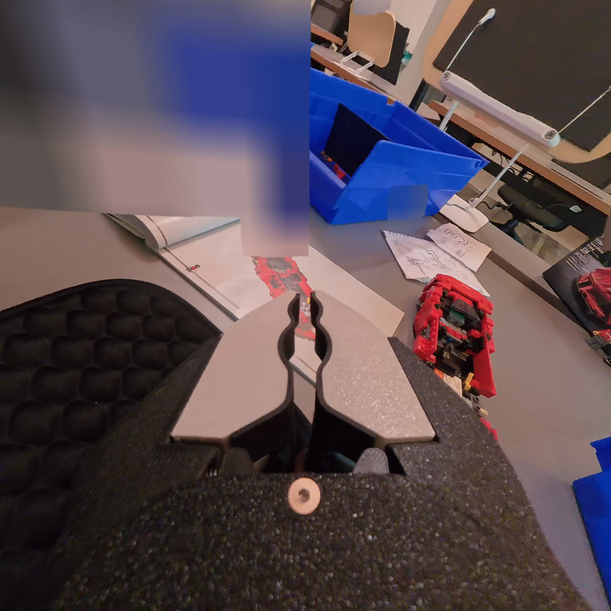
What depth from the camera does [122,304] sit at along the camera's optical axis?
152 millimetres

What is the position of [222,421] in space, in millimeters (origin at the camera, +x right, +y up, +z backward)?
(-21, -29, -67)

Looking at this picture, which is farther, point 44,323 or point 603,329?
point 603,329

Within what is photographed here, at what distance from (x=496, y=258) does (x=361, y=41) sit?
1.991 metres

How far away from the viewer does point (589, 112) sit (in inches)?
14.82

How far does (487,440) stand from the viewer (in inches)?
2.42

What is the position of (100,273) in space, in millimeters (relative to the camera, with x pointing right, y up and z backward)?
(-136, 21, -180)

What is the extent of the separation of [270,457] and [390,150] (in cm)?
28.1

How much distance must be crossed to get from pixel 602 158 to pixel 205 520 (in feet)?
10.500

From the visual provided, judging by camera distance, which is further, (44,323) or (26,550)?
(44,323)

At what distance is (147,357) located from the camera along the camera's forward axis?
137 mm

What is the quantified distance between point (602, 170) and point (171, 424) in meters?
3.185

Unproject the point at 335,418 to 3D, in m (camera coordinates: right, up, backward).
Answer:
(0.008, -0.029, -0.068)

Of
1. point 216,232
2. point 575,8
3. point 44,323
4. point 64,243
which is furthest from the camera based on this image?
point 575,8

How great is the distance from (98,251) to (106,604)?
20.8 centimetres

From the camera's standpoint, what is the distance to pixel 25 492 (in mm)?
93

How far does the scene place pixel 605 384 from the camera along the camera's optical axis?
1.019 feet

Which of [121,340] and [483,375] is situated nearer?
[121,340]

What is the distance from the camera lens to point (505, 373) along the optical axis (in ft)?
0.854

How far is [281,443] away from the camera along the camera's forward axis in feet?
0.245

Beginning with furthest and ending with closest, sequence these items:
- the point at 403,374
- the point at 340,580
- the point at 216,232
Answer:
the point at 216,232 → the point at 403,374 → the point at 340,580

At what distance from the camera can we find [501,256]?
1.538 feet

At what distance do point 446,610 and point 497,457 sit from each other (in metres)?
0.033
